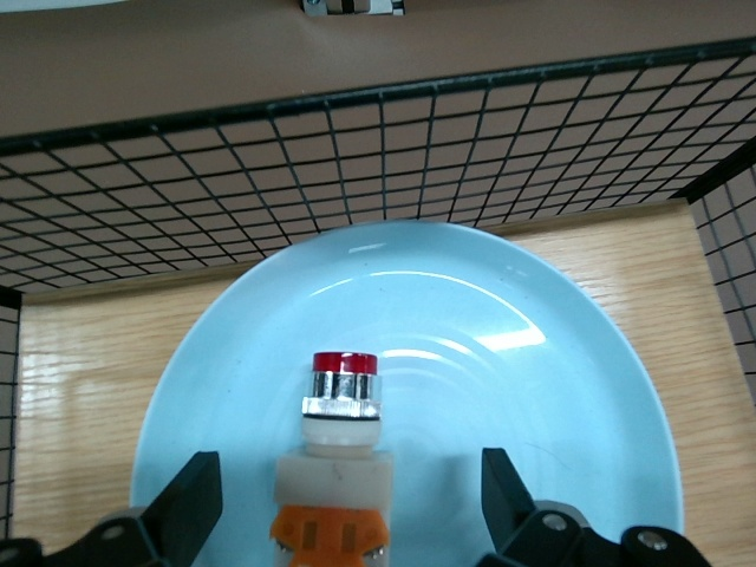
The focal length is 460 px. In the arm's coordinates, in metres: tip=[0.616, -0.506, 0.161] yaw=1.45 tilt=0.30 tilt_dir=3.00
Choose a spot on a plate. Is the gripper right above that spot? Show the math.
Plate: pixel (500, 357)
Going straight down, the gripper lands at: (352, 461)
Gap right in the image ≈ 0.057 m
Gap up in the image ≈ 0.037 m
Image right, in the arm's axes = (cos(yaw), sin(yaw)) = (cos(1.45), sin(1.45)) = (0.121, 0.993)
Image up, in the arm's axes = (-sin(yaw), cos(yaw)) = (-0.993, 0.121)
Move = gap right × image right + gap up × image up = 0.057 × (0.121, 0.993) + 0.037 × (-0.993, 0.121) = (-0.030, 0.061) m
Target = tip + move = (0.616, -0.506) + (-0.030, 0.061) = (0.586, -0.445) m
Distance to move = √((-0.030)² + 0.061²) = 0.068 m
Lined up (within 0.02 m)? 0.068 ≥ 0.02, so no
